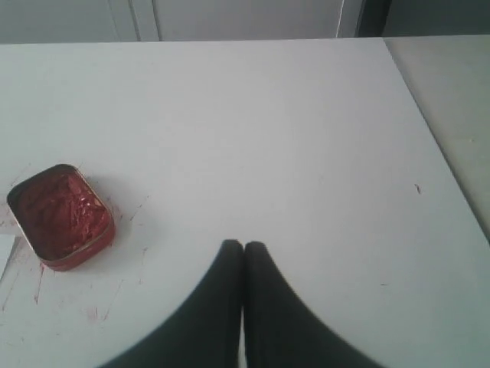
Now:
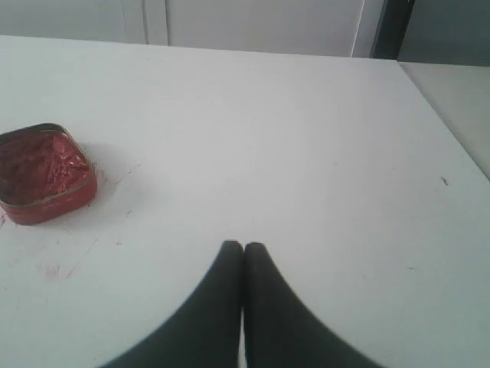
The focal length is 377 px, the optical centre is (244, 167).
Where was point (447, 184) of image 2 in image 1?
[420, 191]
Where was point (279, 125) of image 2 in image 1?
[269, 136]
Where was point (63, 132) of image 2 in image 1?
[76, 171]
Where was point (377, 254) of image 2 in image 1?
[356, 272]
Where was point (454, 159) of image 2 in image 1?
[429, 162]
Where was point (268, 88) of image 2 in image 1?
[257, 90]
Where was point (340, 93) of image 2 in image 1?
[326, 89]
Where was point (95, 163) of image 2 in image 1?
[108, 199]
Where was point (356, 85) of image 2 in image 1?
[342, 77]
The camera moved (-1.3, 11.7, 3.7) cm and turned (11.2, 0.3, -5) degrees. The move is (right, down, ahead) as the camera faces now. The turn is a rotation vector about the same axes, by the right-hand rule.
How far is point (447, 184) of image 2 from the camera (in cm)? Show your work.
Same point in image 1: (420, 191)
Lens distortion: small
With the camera's turn undone = (420, 191) rotated by (-11.2, -0.3, 5) degrees = (418, 283)
Parallax in y = 283 - 184 = 99 px
Pixels from centre = 283 - 167 = 116 px
Depth = (focal length × move down - pixels from centre × move ahead) / parallax = (377 × 11.7 - 116 × 3.7) / 99 = (4410.9 - 429.2) / 99 = 3981.7 / 99 = 40.2 cm
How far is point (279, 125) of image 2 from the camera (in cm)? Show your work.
Same point in image 1: (269, 136)
Lens distortion: small
With the camera's turn undone = (269, 136) rotated by (-11.2, -0.3, 5) degrees = (266, 212)
Parallax in y = 212 - 125 = 87 px
Pixels from centre = 212 - 167 = 45 px
Depth = (focal length × move down - pixels from centre × move ahead) / parallax = (377 × 11.7 - 45 × 3.7) / 87 = (4410.9 - 166.5) / 87 = 4244.4 / 87 = 48.8 cm
